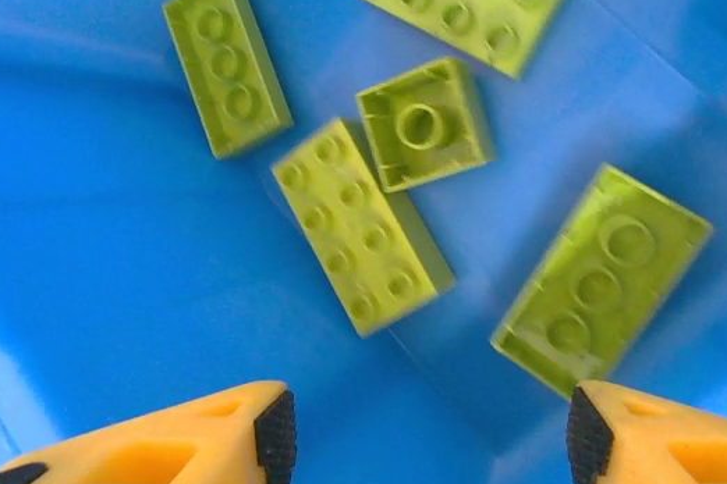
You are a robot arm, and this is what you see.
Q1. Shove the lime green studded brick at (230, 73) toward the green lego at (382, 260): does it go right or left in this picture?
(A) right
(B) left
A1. (A) right

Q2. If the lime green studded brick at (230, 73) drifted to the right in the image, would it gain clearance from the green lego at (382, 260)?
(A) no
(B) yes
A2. (A) no

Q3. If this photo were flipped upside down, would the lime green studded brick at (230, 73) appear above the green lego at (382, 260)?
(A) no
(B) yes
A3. (A) no

